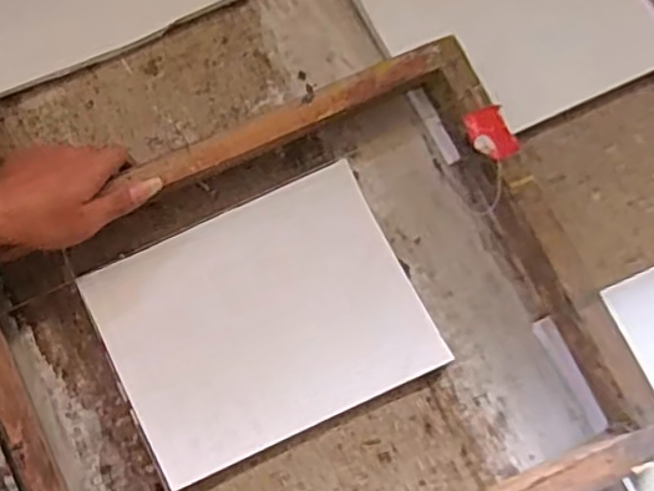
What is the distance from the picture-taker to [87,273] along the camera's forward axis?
23.74 inches

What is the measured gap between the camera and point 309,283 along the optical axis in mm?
665

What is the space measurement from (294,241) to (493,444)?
245 mm

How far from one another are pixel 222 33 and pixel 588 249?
396 millimetres

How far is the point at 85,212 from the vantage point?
1.798 ft

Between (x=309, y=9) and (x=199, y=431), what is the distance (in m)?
0.41

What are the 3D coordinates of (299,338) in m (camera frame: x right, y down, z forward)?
(-0.028, 0.082, 0.654)

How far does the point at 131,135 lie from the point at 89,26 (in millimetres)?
108

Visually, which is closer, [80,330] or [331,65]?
[80,330]

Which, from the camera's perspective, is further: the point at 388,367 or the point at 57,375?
the point at 388,367

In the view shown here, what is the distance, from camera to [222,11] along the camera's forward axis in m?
0.70

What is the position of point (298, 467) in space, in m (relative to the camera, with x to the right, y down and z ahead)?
(-0.028, 0.189, 0.632)

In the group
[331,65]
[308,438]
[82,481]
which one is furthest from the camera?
[331,65]

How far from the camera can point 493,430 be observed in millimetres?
686

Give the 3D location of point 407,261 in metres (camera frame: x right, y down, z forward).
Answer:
(0.067, 0.014, 0.699)

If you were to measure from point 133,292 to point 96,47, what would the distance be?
23.0 cm

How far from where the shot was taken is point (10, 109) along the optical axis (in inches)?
24.34

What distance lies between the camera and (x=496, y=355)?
0.70 meters

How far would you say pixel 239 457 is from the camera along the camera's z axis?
2.000 feet

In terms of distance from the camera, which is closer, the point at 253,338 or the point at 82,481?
the point at 82,481

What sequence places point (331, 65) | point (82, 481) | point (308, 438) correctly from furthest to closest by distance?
point (331, 65) → point (308, 438) → point (82, 481)

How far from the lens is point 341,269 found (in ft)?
2.20

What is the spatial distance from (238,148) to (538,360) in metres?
0.33
